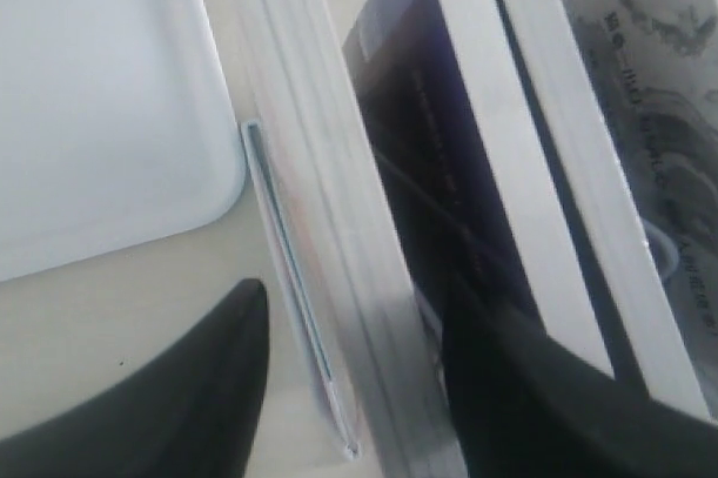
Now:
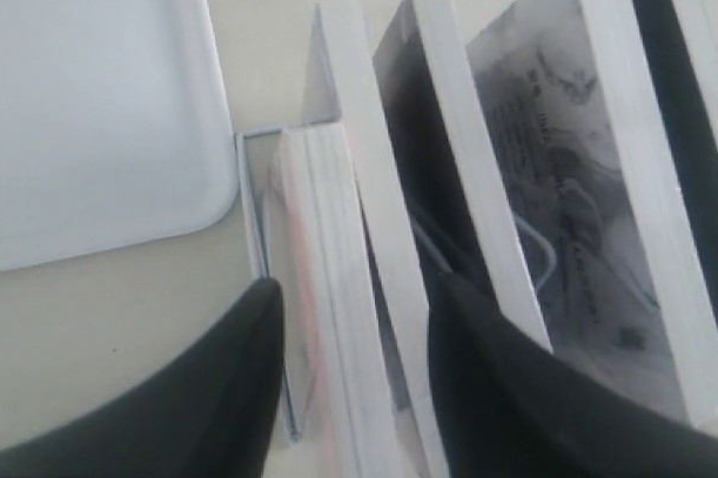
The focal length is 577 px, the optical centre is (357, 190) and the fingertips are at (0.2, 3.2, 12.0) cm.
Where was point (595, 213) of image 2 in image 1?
[715, 198]
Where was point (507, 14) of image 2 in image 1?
out of view
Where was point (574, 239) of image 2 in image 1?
[680, 230]
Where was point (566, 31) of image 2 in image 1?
out of view
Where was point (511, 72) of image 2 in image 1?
[581, 17]
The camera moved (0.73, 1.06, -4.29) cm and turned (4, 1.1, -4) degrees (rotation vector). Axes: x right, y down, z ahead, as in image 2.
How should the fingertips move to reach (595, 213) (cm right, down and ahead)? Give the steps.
Match in image 1: (715, 198)
Lens distortion: small
Corrected for the turn = (715, 198) rotated by (-4, -1.1, 4) degrees = (699, 262)
Parallax in x = 699 - 595 = 104 px
Pixels from centre = 699 - 357 = 342 px
Depth = (focal length · move right - pixels from centre · move ahead) / parallax = (577 · 0.73 - 342 · (-4.29)) / 104 = (421.21 - (-1467.18)) / 104 = 1888.39 / 104 = 18.2 cm
Right of the camera = (x - centre x) · depth / focal length = (595 - 357) · 18.2 / 577 = 7.5 cm
Down from the camera = (y - centre y) · depth / focal length = (213 - 190) · 18.2 / 577 = 0.7 cm
From the fingertips = (right, down, depth) - fingertips = (7.5, 0.7, 18.2) - (0.2, 3.2, 12.0) = (7.3, -2.5, 6.2) cm
Is that point where the fingertips would close? no
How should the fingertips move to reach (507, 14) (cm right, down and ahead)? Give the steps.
Match in image 1: out of view, so can't triangulate
Depth ≈ 21.8 cm
Right of the camera = (x - centre x) · depth / focal length = (507 - 357) · 21.8 / 577 = 5.7 cm
Down from the camera = (y - centre y) · depth / focal length = (14 - 190) · 21.8 / 577 = -6.6 cm
From the fingertips = (right, down, depth) - fingertips = (5.7, -6.6, 21.8) - (0.2, 3.2, 12.0) = (5.5, -9.8, 9.8) cm
Is that point where the fingertips would close? no
